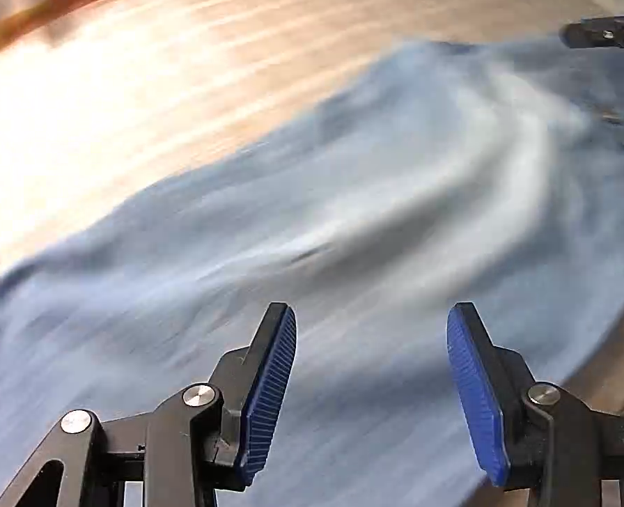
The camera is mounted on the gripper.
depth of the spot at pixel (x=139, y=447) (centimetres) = 7
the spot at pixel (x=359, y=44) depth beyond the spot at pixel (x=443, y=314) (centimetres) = 12
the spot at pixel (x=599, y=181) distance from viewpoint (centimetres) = 24
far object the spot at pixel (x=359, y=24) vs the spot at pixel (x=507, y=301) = spot at pixel (x=359, y=24)
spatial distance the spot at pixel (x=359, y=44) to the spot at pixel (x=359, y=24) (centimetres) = 3
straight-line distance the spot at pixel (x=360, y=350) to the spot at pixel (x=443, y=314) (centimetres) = 4
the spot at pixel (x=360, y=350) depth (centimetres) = 19
